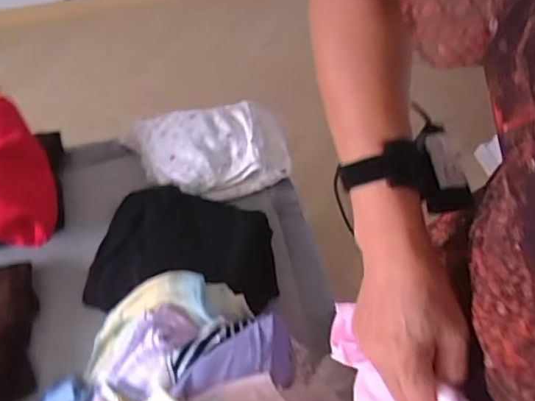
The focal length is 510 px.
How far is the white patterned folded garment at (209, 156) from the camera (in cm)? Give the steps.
Opposite edges: (142, 165), (287, 144)
Actual span ≈ 27.6 cm
Apparent span = √((287 - 142)² + (165 - 144)²) = 147 px
Depth = focal length × actual span / apparent span = 510 × 27.6 / 147 = 95.8 cm
